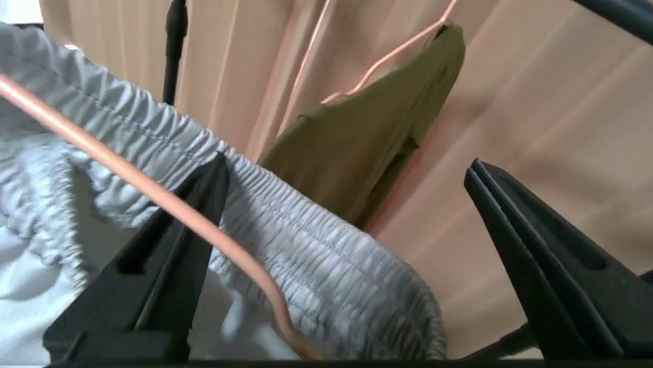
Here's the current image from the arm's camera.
### Where along the depth axis is the surface at (493, 157), counting from the camera in millimetres?
527

### Please determine how far apart the surface at (493, 157) and the surface at (413, 255) are. Report lengths in millimetres.
308

### For this image, is the surface at (266, 133) less than 600 millimetres away from the camera? Yes or no?
no

### What's the depth to the surface at (413, 255) in millimetres?
752

